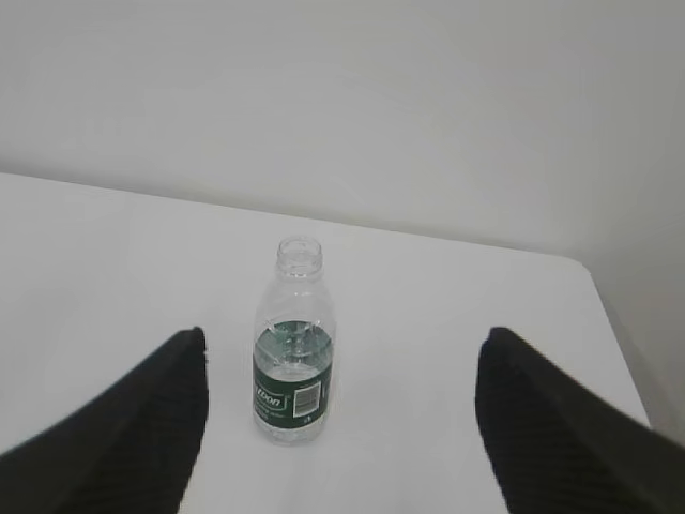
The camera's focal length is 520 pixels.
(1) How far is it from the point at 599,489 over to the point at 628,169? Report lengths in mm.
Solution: approximately 632mm
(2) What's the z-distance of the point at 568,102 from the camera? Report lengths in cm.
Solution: approximately 57.8cm
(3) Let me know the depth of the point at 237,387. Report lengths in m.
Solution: approximately 0.461m
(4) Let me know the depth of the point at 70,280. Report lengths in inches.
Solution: approximately 21.8in
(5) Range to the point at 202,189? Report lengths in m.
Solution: approximately 0.720m
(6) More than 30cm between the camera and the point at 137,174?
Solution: yes
